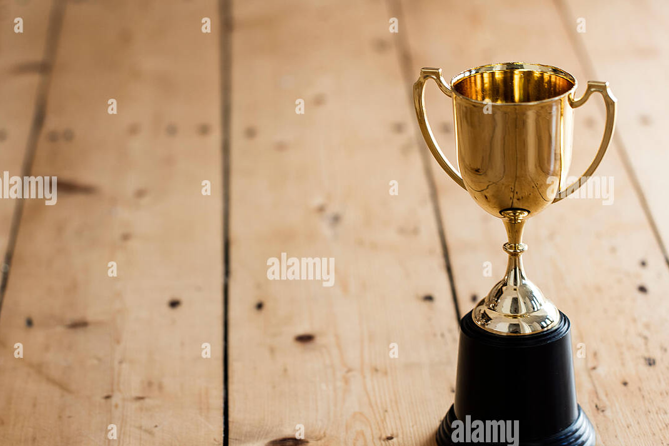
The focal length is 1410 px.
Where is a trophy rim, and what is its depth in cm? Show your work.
Location: (515, 67)
Edges: (450, 81), (576, 81)
Size in pixels = 576 - 450 = 126 px
True size: about 4.1 cm
Depth = focal length * true size / size in pixels = 1410 * 4.1 / 126 = 45.9 cm
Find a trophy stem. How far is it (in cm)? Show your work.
Location: (514, 290)
Edges: (514, 209), (516, 333)
Size in pixels = sqrt((516 - 514)^2 + (333 - 209)^2) = 124 px
True size: about 4.2 cm
Depth = focal length * true size / size in pixels = 1410 * 4.2 / 124 = 47.8 cm
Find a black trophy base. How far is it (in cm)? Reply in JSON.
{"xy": [514, 403], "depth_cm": 48.1}
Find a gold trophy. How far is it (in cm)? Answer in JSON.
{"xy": [514, 307], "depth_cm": 47.5}
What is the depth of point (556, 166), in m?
0.455
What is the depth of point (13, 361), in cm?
57.0
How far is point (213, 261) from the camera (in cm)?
63.7
